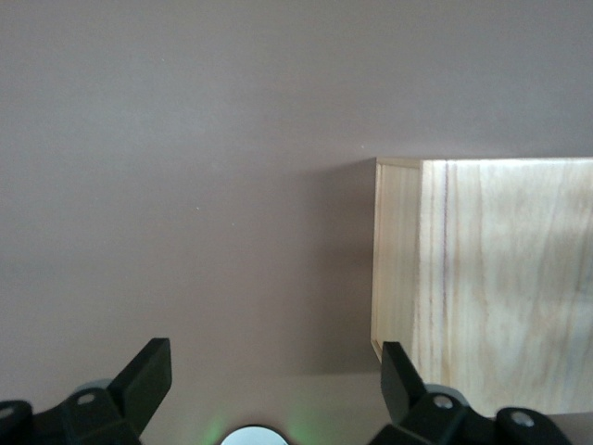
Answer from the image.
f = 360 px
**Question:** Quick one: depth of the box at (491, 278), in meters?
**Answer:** 0.442 m

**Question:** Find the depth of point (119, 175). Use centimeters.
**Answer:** 60.1 cm

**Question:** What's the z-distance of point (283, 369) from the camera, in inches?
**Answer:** 27.0 in

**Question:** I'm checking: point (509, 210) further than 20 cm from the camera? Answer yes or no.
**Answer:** yes

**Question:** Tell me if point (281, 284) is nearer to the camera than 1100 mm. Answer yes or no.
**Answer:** yes

